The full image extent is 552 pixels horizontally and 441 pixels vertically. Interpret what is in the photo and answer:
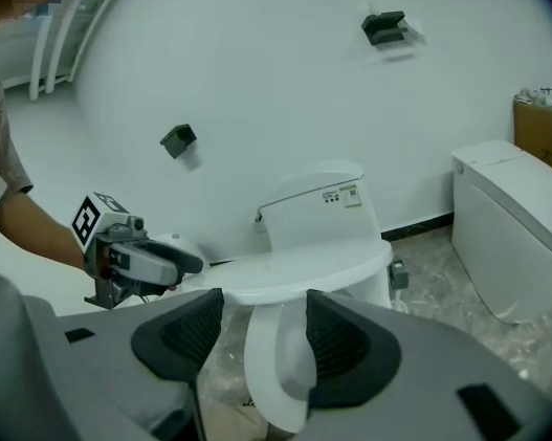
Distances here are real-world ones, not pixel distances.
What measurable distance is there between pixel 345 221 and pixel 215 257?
47.08 inches

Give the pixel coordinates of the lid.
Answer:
(307, 264)

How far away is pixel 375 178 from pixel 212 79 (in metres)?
0.946

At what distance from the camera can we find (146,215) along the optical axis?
1275 mm

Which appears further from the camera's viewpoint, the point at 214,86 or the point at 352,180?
the point at 214,86

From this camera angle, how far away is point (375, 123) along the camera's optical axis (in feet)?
1.839

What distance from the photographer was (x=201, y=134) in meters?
0.739

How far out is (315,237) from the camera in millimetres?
553

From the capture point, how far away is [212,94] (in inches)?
23.84

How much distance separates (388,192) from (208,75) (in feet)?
3.544

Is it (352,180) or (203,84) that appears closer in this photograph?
(352,180)

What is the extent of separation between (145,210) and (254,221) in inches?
44.76

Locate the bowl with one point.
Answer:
[276, 379]

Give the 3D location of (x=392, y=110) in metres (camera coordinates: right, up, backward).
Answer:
(0.515, 0.463, -0.509)

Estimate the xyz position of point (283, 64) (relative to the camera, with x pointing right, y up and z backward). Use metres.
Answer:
(0.043, 0.658, -0.490)

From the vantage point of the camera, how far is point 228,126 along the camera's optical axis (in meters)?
0.693

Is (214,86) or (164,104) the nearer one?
(214,86)

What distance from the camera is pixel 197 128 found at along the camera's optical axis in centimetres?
72.0

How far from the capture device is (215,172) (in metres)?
0.861
